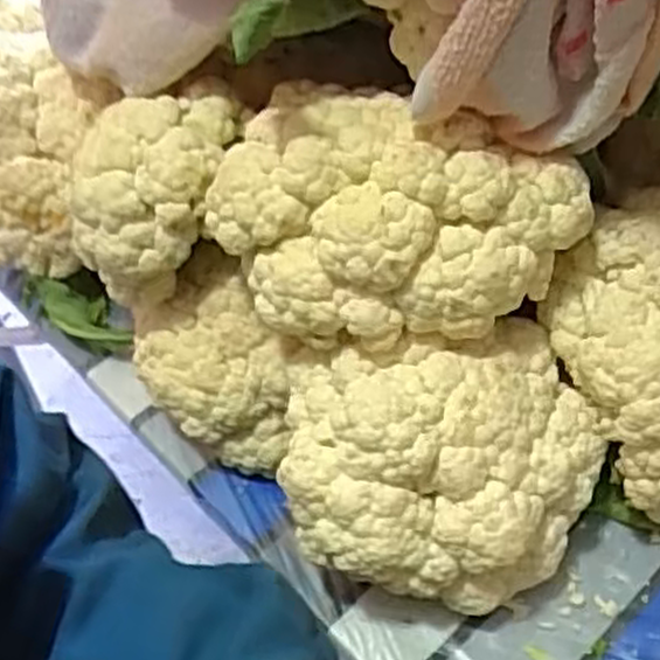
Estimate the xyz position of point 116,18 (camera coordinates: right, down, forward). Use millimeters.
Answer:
(-105, -154, 468)

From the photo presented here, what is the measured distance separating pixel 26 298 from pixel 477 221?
32.2 cm

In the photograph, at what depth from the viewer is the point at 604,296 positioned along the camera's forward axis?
0.442 metres

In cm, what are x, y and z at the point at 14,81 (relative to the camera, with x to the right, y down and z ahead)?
(-18.1, -14.4, 55.2)

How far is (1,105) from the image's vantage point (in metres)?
0.542

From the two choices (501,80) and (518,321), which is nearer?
(501,80)

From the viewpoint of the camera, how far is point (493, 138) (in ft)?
1.353

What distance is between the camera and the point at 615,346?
43.0 cm

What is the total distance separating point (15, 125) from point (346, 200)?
24.5 centimetres

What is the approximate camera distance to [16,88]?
1.807ft

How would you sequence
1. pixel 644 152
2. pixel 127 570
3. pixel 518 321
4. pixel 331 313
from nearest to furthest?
pixel 127 570 < pixel 331 313 < pixel 518 321 < pixel 644 152

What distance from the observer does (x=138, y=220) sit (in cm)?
45.0

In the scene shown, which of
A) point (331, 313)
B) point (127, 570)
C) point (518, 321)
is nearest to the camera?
point (127, 570)

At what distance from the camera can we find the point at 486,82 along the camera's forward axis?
37.8 cm

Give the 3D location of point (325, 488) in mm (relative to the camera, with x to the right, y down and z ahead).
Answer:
(-2, 72, 418)

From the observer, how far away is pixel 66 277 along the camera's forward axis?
57.0 centimetres

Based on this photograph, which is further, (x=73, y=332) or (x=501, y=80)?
(x=73, y=332)

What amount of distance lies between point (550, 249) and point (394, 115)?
0.095 meters

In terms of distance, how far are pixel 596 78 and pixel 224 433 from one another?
261 mm

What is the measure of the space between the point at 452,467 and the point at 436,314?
7.0 centimetres

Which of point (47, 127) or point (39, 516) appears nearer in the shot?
point (39, 516)

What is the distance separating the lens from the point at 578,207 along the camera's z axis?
16.34 inches

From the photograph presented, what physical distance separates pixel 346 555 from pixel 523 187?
0.611 ft
